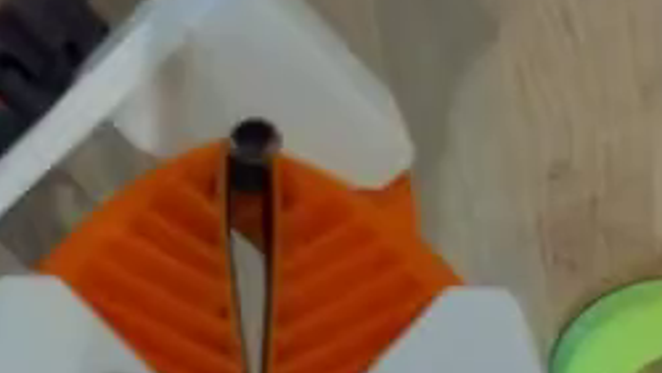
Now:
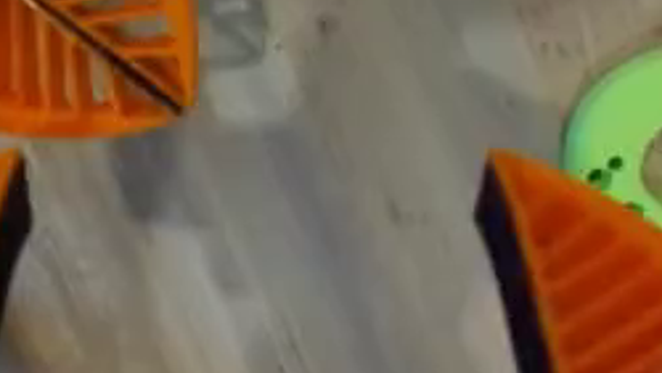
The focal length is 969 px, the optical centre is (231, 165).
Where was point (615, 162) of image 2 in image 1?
out of view
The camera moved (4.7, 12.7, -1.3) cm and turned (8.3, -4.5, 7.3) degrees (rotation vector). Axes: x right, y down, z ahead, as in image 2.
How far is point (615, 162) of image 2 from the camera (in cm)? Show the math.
Match in image 1: out of view, so can't triangulate
Depth by eye ≈ 39.5 cm
